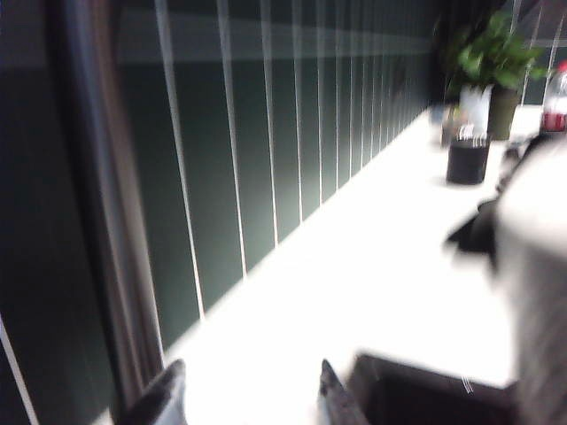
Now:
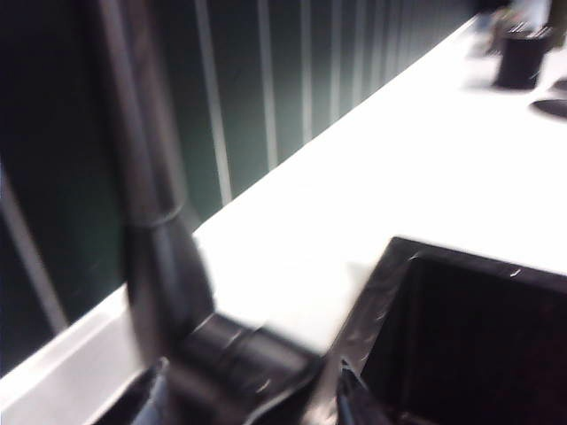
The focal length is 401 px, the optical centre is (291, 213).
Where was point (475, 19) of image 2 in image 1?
[427, 112]
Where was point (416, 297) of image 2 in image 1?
[379, 404]
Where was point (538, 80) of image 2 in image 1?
[484, 177]
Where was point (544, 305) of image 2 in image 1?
[490, 412]
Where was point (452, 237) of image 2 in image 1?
[409, 343]
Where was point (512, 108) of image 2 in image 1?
[461, 206]
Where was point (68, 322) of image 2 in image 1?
out of view
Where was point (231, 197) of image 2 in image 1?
[207, 314]
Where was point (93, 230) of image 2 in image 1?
[83, 369]
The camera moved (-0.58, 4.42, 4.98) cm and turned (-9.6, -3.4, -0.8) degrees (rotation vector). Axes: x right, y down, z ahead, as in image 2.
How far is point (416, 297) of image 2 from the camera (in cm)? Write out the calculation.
Match in image 1: (379, 404)
Lens distortion: small
Without the rotation = (379, 404) rotated by (9.6, 3.4, 0.8) degrees = (396, 330)
Disparity in y = 330 - 297 = 33 px
Pixels from centre = 330 - 213 = 117 px
Depth = (focal length * move down - pixels from centre * move ahead) / disparity = (401 * 4.42 - 117 * 4.98) / 33 = (1772.42 - 582.66) / 33 = 1189.76 / 33 = 36.1 cm
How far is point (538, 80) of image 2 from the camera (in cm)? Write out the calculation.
Match in image 1: (484, 177)
Lens distortion: small
Without the rotation = (484, 177) rotated by (9.6, 3.4, 0.8) degrees = (522, 108)
Disparity in y = 108 - 80 = 28 px
Pixels from centre = 108 - 213 = -105 px
Depth = (focal length * move down - pixels from centre * move ahead) / disparity = (401 * 4.42 - (-105) * 4.98) / 28 = (1772.42 - (-522.9)) / 28 = 2295.32 / 28 = 82.0 cm
